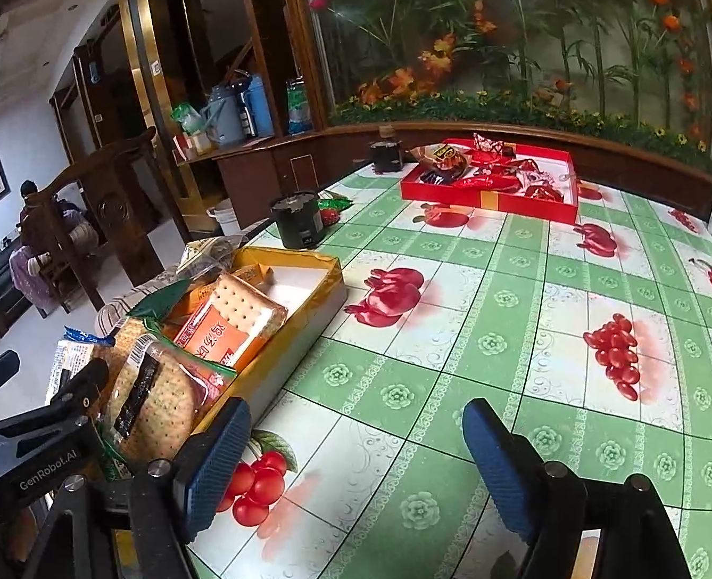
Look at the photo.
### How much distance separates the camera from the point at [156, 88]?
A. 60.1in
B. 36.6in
A.

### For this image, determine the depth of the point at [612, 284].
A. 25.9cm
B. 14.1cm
A.

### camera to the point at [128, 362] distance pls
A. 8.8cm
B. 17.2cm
B.

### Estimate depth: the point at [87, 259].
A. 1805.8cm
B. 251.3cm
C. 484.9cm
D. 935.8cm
B.

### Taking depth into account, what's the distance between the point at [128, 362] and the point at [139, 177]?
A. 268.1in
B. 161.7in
B.

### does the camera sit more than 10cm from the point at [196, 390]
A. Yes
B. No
A.

